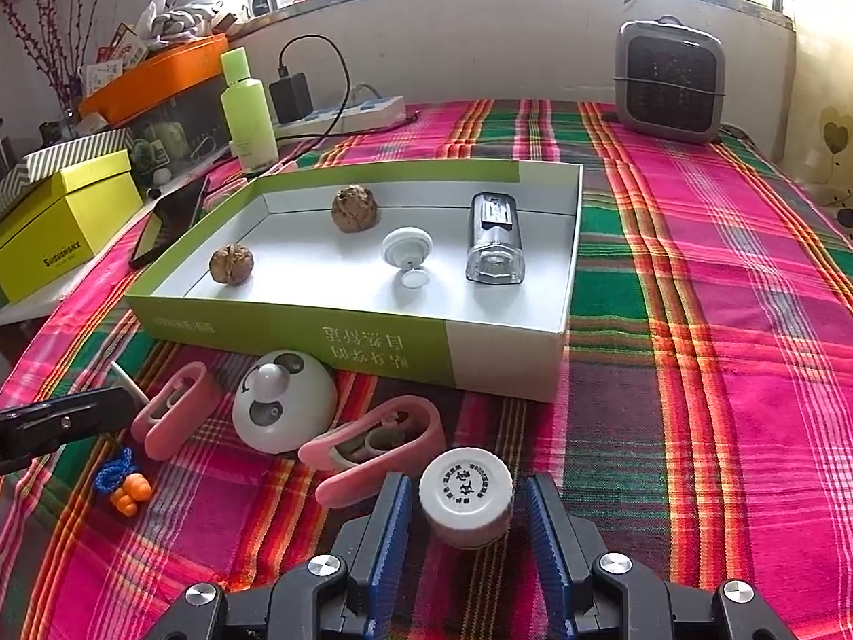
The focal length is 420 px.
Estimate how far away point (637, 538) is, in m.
0.116
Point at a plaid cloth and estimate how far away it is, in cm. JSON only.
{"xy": [752, 416], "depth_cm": 13.7}
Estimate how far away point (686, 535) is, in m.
0.113
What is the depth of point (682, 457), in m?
0.131
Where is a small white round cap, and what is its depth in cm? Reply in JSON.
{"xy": [465, 490], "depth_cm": 11.5}
